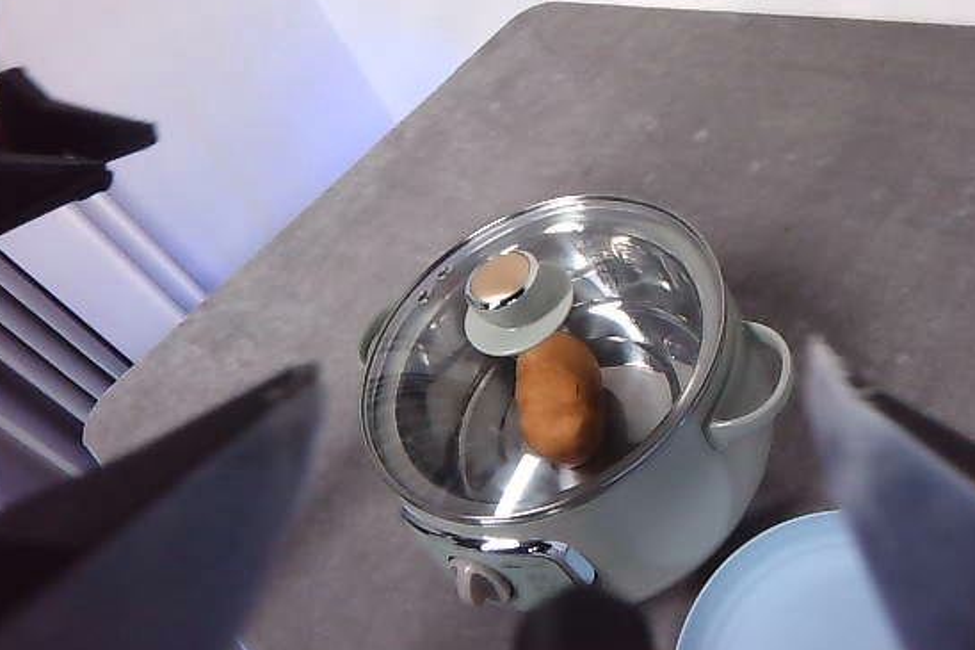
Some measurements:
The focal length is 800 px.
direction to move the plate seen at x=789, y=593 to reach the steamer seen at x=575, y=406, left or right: left
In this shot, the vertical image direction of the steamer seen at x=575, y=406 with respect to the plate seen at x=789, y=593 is up.
